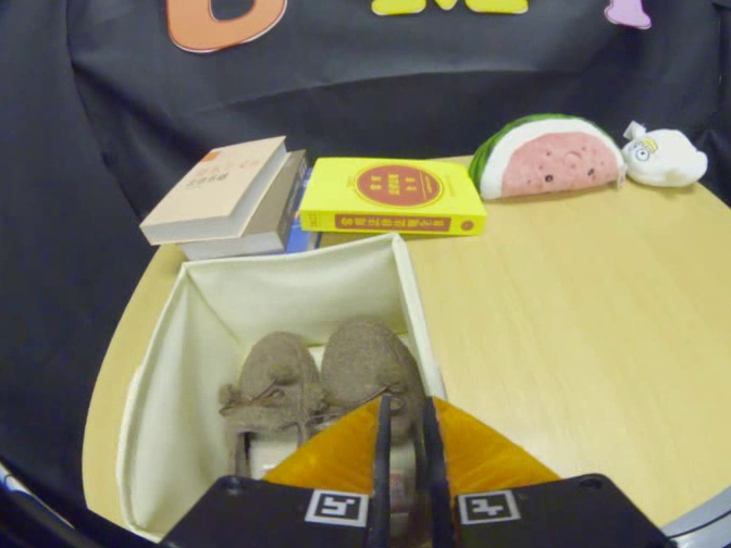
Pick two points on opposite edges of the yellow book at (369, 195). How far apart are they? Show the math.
Physical size ≈ 26.4 cm
Edges: (305, 193), (480, 199)
Size in pixels = √((480 − 305)² + (199 − 193)²) = 175 px
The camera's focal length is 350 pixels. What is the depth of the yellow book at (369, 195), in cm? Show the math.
Distance = focal length × physical size ÷ size in pixels = 350 × 26.4 ÷ 175 = 52.8 cm
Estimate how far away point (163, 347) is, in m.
0.197
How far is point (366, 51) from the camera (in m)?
0.644
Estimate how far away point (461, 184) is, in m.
0.565
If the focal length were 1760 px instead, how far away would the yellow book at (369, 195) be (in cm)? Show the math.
Distance = focal length × physical size ÷ size in pixels = 1760 × 26.4 ÷ 175 = 265.5 cm
